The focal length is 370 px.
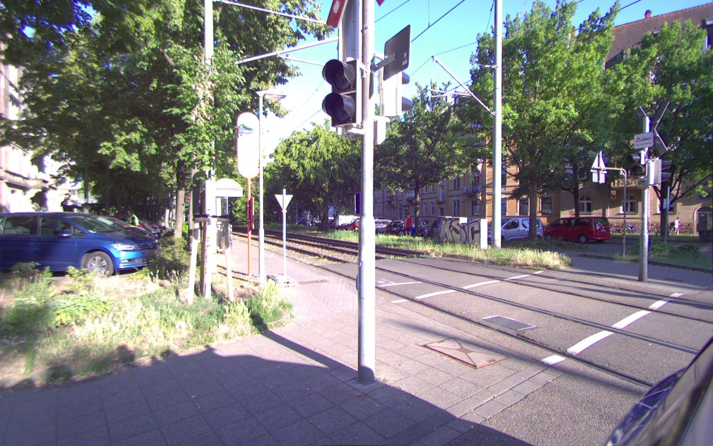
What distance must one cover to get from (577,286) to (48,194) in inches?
2312

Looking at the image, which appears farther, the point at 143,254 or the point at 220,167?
the point at 143,254

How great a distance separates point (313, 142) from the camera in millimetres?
30009

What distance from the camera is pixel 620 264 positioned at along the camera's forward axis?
1169 cm

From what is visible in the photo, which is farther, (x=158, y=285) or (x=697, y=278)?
(x=697, y=278)

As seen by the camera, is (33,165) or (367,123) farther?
(33,165)

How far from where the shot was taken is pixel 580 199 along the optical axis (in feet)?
133

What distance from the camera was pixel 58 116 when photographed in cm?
1592

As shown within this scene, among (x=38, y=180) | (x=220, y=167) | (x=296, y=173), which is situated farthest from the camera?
(x=38, y=180)

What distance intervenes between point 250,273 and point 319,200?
21804 mm

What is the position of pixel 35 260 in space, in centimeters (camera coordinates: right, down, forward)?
(-753, 96, 879)

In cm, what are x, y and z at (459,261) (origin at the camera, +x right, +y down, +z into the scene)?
(355, 135, 1211)

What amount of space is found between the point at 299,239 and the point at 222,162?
20825mm

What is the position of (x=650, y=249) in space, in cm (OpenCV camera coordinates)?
(1225, 120, 1512)

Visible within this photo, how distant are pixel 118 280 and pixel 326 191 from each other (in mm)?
23625

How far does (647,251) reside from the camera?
14.9 metres

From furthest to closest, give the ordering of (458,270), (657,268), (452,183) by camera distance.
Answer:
(452,183), (657,268), (458,270)

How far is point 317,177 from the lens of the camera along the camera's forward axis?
29987 mm

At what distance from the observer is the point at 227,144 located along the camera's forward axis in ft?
19.3

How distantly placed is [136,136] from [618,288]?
15303 mm

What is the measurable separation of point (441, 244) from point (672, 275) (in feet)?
25.7

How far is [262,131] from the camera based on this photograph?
7931mm

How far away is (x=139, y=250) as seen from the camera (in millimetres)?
9182
